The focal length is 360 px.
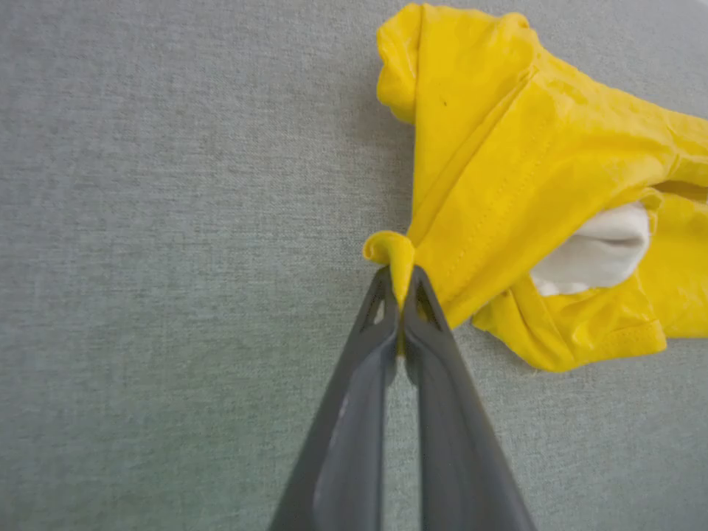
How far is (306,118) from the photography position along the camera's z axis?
150 mm

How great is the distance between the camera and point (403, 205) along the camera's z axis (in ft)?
0.49

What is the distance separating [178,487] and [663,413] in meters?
0.21

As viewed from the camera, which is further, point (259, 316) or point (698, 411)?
point (698, 411)

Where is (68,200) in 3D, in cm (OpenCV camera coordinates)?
(-9.4, -2.1, 12.4)

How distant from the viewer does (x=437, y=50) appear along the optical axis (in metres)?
0.13

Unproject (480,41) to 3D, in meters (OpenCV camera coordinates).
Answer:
(0.049, -0.087, 0.132)

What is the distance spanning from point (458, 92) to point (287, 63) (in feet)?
0.25

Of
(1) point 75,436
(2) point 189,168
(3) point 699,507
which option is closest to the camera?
(1) point 75,436

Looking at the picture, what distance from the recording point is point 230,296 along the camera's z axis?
0.13 meters

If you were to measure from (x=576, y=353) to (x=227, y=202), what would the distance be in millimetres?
143

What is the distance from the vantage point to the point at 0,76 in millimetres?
128

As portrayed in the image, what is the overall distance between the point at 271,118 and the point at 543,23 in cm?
18.4

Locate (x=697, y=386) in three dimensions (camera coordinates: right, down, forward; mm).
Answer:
(180, 65, 171)

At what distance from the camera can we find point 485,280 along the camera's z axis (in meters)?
0.12

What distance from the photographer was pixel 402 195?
15.1cm

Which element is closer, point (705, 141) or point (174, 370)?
point (174, 370)

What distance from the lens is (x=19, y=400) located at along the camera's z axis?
10.9cm

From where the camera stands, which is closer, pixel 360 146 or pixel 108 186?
pixel 108 186

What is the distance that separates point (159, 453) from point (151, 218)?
0.07 metres

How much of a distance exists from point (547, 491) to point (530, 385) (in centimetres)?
4.2

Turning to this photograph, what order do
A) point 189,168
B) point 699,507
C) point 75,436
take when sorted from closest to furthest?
point 75,436 → point 189,168 → point 699,507

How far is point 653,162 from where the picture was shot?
0.12 metres
